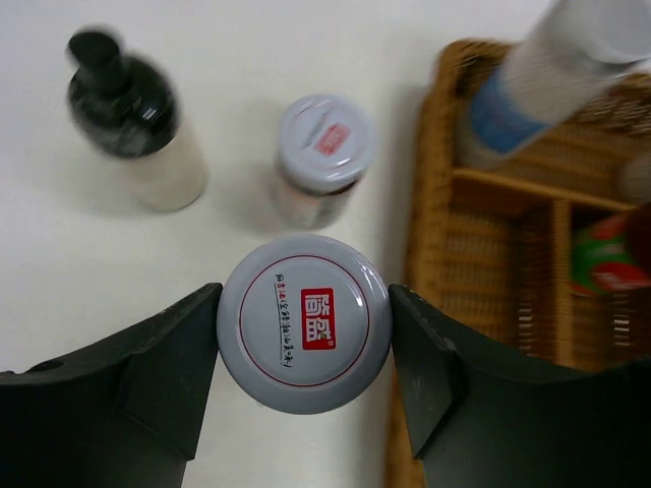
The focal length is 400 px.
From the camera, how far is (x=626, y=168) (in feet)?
1.169

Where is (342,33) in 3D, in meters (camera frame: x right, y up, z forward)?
(0.023, 0.210, 0.381)

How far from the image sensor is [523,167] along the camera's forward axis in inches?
14.12

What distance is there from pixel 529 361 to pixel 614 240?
9.56 inches

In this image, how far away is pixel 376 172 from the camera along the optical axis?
0.347 meters

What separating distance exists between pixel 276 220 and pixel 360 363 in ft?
0.686

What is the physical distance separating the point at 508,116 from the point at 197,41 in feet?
0.904

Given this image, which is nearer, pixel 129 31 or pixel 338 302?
pixel 338 302

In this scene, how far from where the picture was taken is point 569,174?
363mm

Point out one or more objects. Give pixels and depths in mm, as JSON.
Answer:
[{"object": "white-lidded brown jar", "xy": [303, 323], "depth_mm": 134}, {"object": "wicker basket", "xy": [432, 203], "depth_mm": 280}, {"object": "black-capped shaker", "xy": [133, 122], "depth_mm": 214}]

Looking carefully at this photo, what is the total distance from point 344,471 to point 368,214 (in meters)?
0.199

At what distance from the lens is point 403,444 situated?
25.8 cm

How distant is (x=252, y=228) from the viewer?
32.2 centimetres

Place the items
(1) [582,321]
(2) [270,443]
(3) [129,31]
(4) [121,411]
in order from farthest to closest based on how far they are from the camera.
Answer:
(3) [129,31] > (1) [582,321] > (2) [270,443] > (4) [121,411]

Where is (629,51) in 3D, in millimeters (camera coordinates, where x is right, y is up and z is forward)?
(165, 105, 209)

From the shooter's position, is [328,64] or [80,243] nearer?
[80,243]

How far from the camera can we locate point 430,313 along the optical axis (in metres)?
0.109

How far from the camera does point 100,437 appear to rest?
0.222 feet
